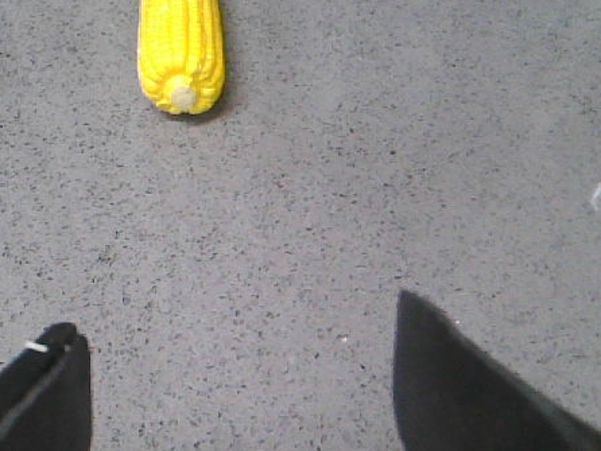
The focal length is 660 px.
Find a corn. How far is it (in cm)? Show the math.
Pixel: (181, 62)
Edges: (140, 16), (220, 16)
Apparent span = 220 - 140 = 80 px
Real span ≈ 4.7 cm
Depth = focal length · real span / apparent span = 660 · 4.7 / 80 = 38.8 cm
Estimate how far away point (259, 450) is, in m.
0.273
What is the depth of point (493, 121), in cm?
39.1
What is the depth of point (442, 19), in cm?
45.2
